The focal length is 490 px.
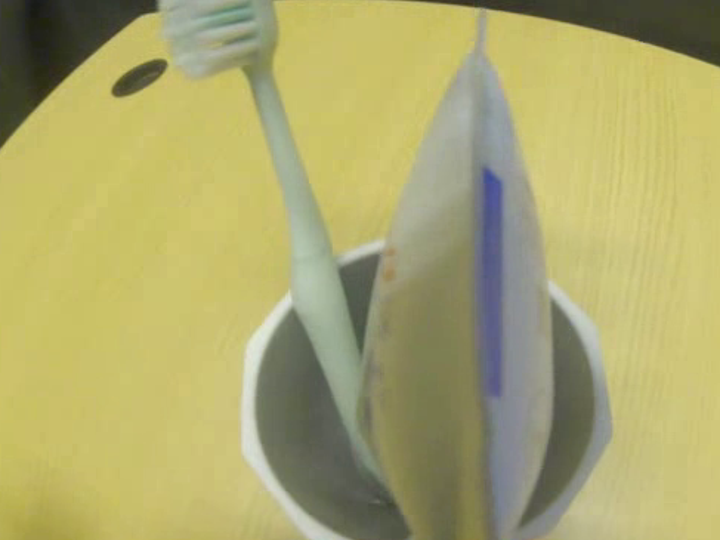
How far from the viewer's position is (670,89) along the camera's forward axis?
213 mm

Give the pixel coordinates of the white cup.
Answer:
[583, 401]

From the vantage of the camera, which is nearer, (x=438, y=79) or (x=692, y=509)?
(x=692, y=509)

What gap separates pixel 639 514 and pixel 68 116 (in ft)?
1.47

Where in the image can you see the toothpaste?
[456, 373]

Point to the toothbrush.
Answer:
(294,210)

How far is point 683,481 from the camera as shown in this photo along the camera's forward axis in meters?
0.13

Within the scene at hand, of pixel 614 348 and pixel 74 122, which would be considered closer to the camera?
pixel 614 348

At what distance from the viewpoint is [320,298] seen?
0.10 m

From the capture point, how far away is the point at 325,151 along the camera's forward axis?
0.23 m

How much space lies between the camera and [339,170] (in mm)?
221

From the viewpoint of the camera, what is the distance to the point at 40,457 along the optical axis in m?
0.18

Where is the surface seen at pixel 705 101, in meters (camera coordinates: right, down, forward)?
(0.194, -0.122, 0.206)

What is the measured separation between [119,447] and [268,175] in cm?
15.9

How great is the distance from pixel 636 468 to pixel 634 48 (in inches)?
10.86

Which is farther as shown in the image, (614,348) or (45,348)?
(45,348)

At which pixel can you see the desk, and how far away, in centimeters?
(73, 342), 20.8 centimeters

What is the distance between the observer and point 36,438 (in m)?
0.19

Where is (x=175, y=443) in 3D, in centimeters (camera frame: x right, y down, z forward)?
(-8.0, 7.8, 17.4)

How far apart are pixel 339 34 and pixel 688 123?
219mm

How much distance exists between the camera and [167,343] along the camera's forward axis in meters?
0.20
